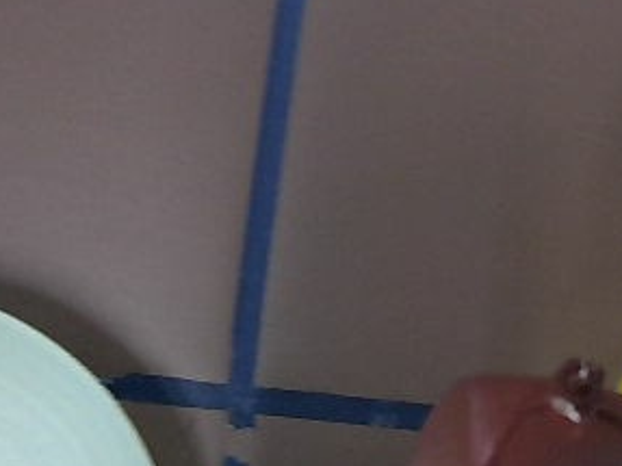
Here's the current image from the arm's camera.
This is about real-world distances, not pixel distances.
- I'm wondering how far pixel (7, 152) is from pixel (553, 191). Use a full sentence.
- distance from pixel (553, 191) to pixel (7, 152) is roughly 7.5 inches
- I'm wondering how far pixel (376, 219) is from pixel (389, 373). Use a full sentence.
- distance from pixel (389, 373) to pixel (376, 219) is roughly 2.2 inches
- I'm wondering how far pixel (81, 376) is from pixel (365, 81). Use a full sentence.
- distance from pixel (365, 81) to pixel (81, 376) is roughly 5.6 inches
